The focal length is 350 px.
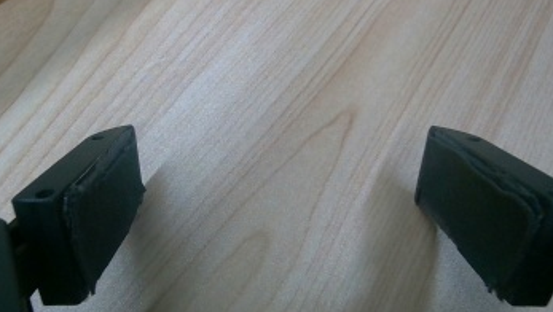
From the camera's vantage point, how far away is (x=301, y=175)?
0.342ft

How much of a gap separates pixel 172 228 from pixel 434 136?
7.2 cm

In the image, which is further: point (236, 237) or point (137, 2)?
point (137, 2)

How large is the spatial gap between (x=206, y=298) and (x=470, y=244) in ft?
0.208

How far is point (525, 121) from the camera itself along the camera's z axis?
0.386 feet

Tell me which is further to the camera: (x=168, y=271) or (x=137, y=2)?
(x=137, y=2)

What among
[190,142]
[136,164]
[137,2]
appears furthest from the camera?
[137,2]

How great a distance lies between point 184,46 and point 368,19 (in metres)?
0.070

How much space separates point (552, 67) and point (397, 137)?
6.6cm

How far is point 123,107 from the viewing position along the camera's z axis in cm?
10.9

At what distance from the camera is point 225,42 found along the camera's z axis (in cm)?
12.3

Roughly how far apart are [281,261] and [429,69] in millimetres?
84

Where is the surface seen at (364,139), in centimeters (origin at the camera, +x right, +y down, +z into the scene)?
(2.7, -0.5, 11.1)

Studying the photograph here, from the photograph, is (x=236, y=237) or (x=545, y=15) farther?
(x=545, y=15)

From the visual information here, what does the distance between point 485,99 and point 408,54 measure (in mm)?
29

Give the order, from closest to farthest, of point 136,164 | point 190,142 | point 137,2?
1. point 136,164
2. point 190,142
3. point 137,2

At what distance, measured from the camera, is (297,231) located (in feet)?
0.320

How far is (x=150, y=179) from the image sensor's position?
100 millimetres

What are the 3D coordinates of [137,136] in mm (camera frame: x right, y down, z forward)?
(-44, -6, 105)

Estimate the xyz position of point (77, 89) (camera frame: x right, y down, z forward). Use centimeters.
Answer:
(-6.7, -2.2, 11.0)

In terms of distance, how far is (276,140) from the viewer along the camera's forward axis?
10.8 centimetres

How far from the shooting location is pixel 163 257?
92 mm

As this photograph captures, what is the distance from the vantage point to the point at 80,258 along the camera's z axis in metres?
0.060
